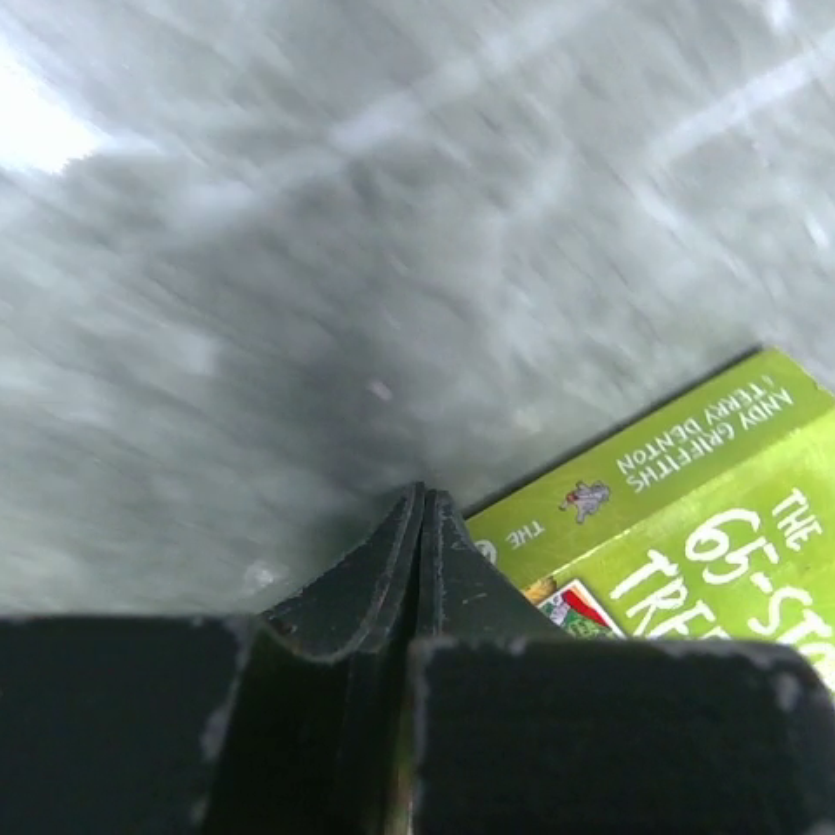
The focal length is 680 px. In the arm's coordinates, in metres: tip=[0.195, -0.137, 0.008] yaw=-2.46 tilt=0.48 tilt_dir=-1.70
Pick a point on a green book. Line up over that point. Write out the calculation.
Green book: at (708, 522)
Spot straight below the gripper: (422, 495)
Gap right in the image ≈ 0.055 m
Gap up in the image ≈ -0.001 m
Image right, in the arm's axes = (cos(yaw), sin(yaw)) = (cos(-2.46), sin(-2.46)) = (-0.777, -0.630)
Image up, in the arm's axes = (-sin(yaw), cos(yaw)) = (0.630, -0.777)
Move = gap right · image right + gap up · image up = 0.055 · (-0.777, -0.630) + (-0.001) · (0.630, -0.777) = (-0.043, -0.034) m
New position = tip + move = (0.195, -0.137) + (-0.043, -0.034) = (0.152, -0.171) m
Distance to move = √((-0.043)² + (-0.034)²) = 0.055 m
Lined up before the move (within 0.02 m)? 0.055 ≥ 0.02, so no
